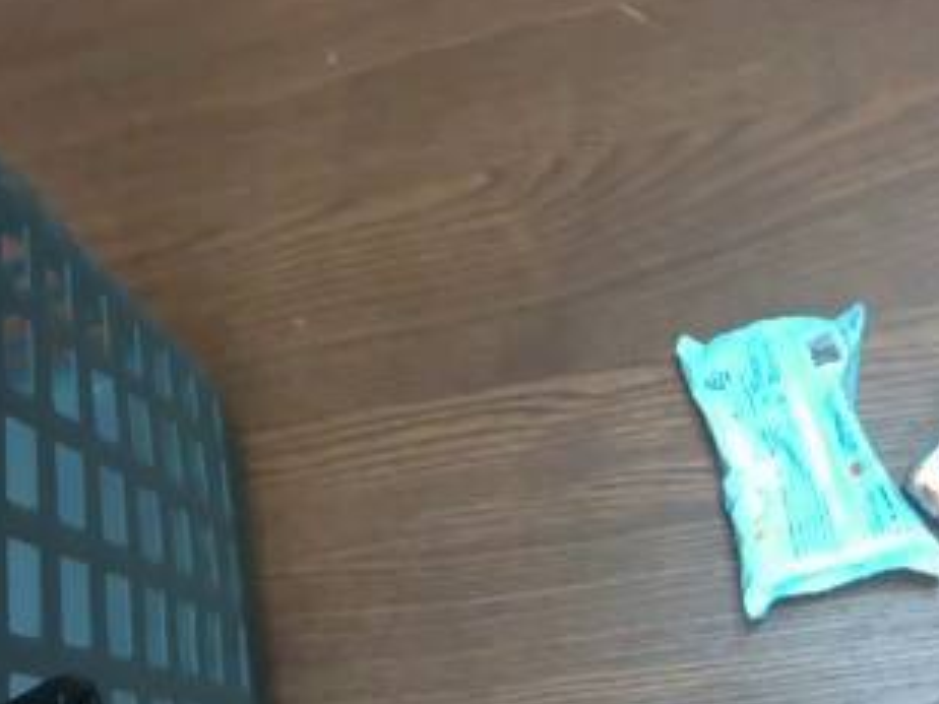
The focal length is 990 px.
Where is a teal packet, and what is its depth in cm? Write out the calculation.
Pixel: (830, 528)
Edge pixels: (778, 321), (847, 583)
Size in the image = sqrt((847 - 778)^2 + (583 - 321)^2) = 271 px
Actual size: about 11.7 cm
Distance from the camera = focal length * actual size / size in the image = 990 * 11.7 / 271 = 42.7 cm
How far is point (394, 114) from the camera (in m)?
0.54
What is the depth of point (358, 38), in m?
0.56
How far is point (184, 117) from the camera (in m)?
0.56
